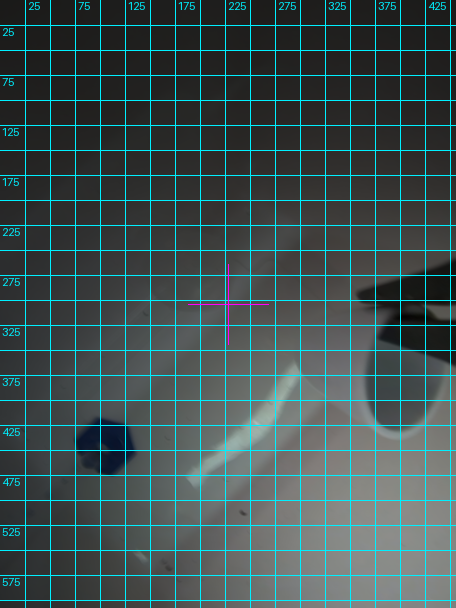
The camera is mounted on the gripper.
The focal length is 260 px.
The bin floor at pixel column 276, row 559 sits 193 mm from the camera.
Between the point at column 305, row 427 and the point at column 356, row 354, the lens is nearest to the point at column 356, row 354.
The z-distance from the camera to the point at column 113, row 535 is 190 mm.
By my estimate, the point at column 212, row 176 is 154 mm from the camera.
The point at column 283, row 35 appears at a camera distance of 107 mm.
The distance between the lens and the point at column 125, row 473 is 197 mm.
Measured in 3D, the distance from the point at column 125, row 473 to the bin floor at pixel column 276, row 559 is 132 mm.
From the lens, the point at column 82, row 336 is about 178 mm away.
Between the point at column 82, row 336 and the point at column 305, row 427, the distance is 172 mm.
